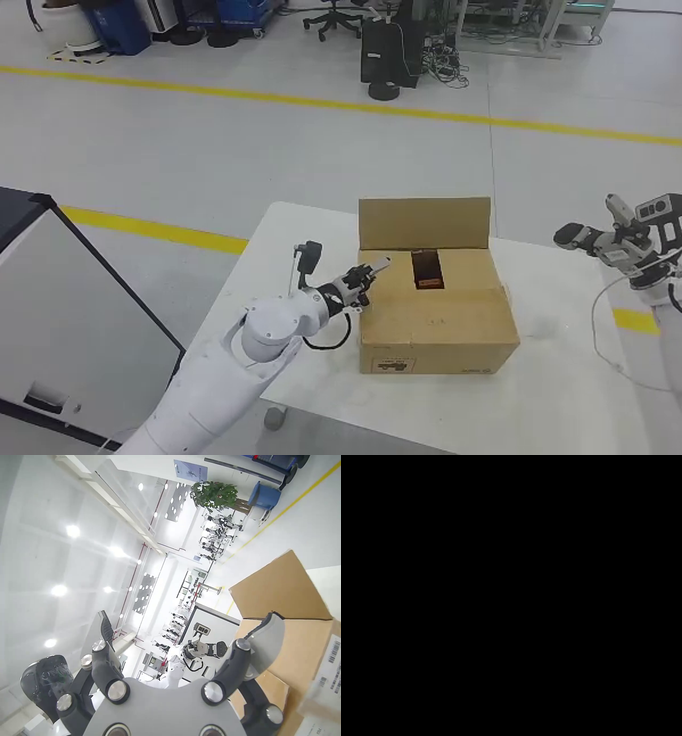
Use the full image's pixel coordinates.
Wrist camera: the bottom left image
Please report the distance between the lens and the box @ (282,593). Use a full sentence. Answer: Seen from the camera, the box @ (282,593) lies at a depth of 0.27 meters.
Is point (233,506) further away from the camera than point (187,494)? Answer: No
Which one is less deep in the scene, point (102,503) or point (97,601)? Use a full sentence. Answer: Of the two, point (102,503) and point (97,601), the one nearest the camera is point (102,503).
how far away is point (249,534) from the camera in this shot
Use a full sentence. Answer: Point (249,534) has a depth from the camera of 3.22 meters.
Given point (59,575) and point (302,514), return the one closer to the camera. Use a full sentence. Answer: Of point (59,575) and point (302,514), nearest the camera position is point (302,514).
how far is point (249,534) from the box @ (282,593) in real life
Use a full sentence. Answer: The segment joining the box @ (282,593) and point (249,534) has a length of 3.81 meters.
